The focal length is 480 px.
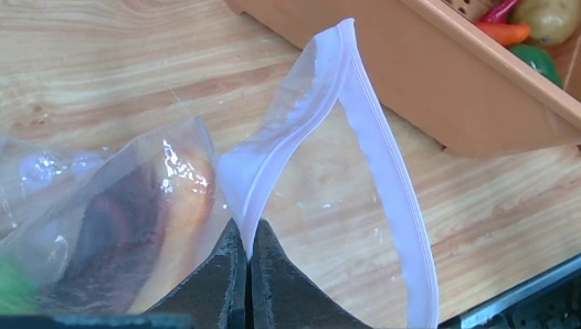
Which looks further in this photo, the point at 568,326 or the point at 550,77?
the point at 568,326

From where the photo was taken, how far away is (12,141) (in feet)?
1.115

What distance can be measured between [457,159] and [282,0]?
24.8 centimetres

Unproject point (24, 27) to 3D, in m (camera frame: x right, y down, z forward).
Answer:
(-0.208, -0.108, 0.358)

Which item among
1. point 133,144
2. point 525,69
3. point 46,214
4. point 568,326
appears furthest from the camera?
point 568,326

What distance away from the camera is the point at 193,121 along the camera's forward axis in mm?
393

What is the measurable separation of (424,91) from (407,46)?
53 millimetres

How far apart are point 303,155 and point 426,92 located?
0.116 metres

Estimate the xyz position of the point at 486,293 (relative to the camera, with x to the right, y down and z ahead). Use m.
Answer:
(0.190, 0.126, 0.476)

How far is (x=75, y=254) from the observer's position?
321 millimetres

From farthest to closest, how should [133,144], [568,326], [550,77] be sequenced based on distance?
[568,326], [550,77], [133,144]

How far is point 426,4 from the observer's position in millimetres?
291

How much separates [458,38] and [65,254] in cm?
29.5

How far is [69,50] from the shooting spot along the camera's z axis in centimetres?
36.8

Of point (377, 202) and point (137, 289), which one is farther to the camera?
point (377, 202)

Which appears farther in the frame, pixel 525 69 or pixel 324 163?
pixel 324 163

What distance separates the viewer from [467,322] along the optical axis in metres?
0.462

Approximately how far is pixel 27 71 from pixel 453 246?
0.407 meters

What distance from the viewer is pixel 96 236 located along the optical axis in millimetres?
331

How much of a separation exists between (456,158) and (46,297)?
39.0 centimetres

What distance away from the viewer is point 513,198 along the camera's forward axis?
0.510 meters

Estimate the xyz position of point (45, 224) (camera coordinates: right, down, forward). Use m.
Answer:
(-0.174, 0.043, 0.324)

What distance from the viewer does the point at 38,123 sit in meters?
0.349
